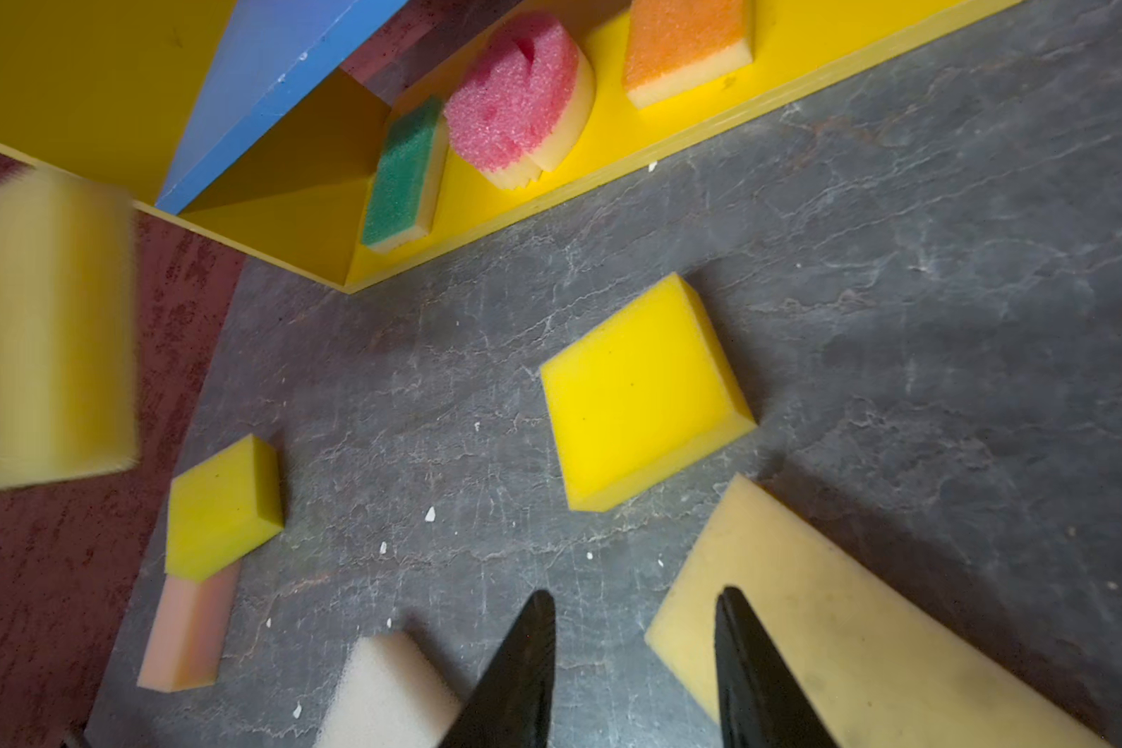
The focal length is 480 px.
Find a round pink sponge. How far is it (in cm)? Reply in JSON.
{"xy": [507, 96], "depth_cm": 29.0}
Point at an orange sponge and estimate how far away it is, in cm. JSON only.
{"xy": [690, 8], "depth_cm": 25.0}
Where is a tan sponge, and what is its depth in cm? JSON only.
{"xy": [837, 632], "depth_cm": 14.5}
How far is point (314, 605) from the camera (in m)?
0.335
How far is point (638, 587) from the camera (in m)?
0.208
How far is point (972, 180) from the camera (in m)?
0.181
